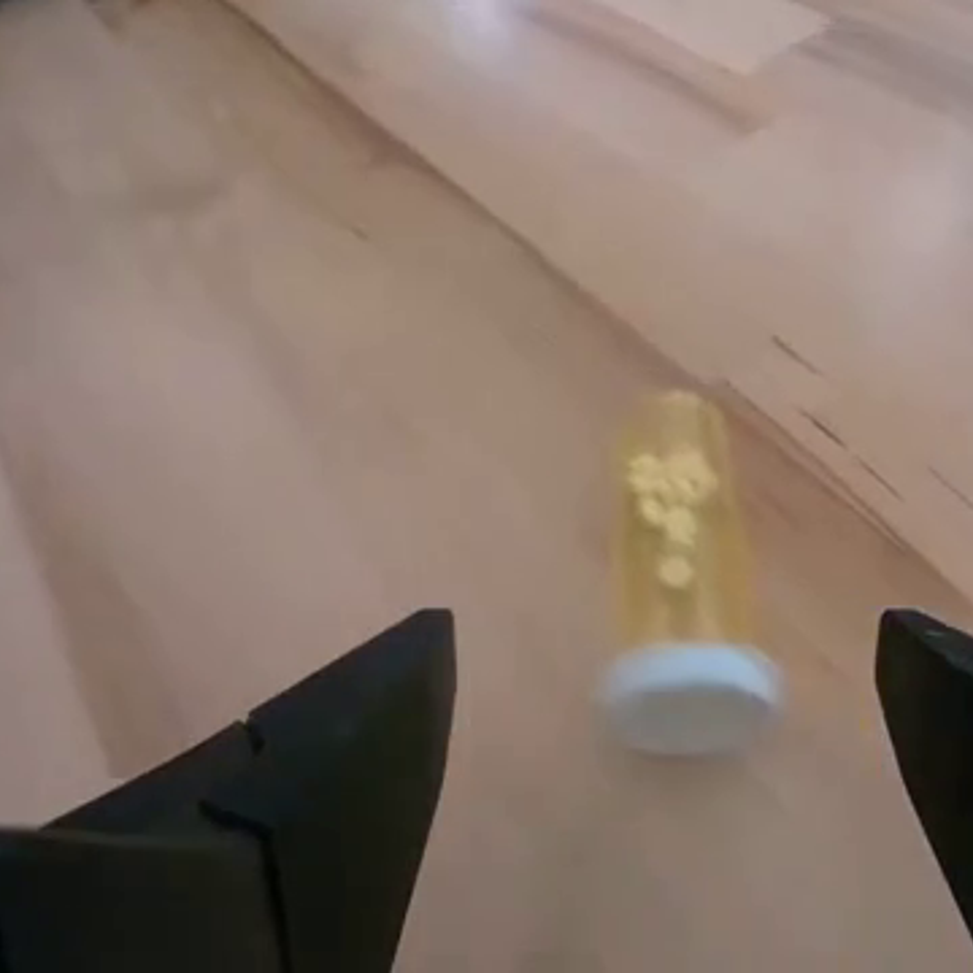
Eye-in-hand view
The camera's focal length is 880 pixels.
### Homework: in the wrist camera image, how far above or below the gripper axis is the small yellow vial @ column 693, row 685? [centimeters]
down 1.8 centimetres

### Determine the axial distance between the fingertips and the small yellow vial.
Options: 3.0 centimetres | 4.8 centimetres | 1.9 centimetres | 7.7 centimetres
1.9 centimetres

